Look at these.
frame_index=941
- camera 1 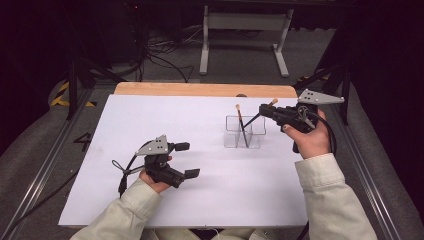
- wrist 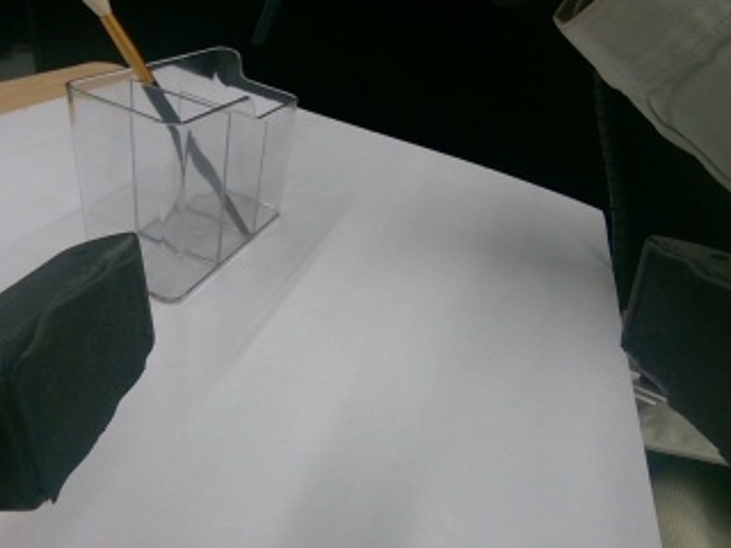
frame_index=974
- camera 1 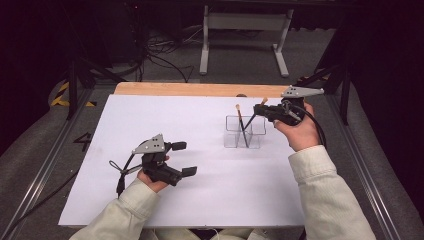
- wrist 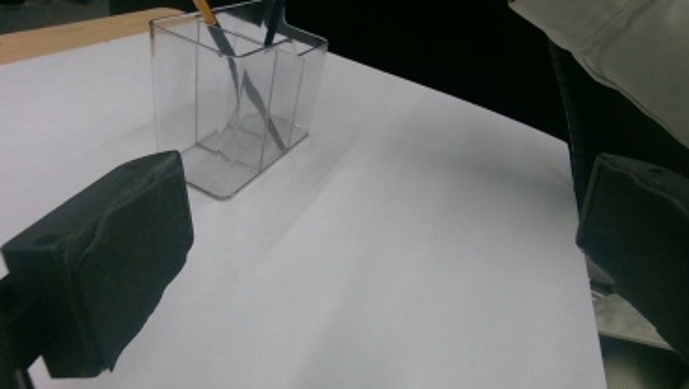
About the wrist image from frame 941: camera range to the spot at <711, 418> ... 7.4 centimetres
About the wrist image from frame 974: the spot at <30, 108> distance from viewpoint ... 30.7 centimetres
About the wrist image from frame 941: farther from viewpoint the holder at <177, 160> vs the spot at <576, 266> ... The spot at <576, 266>
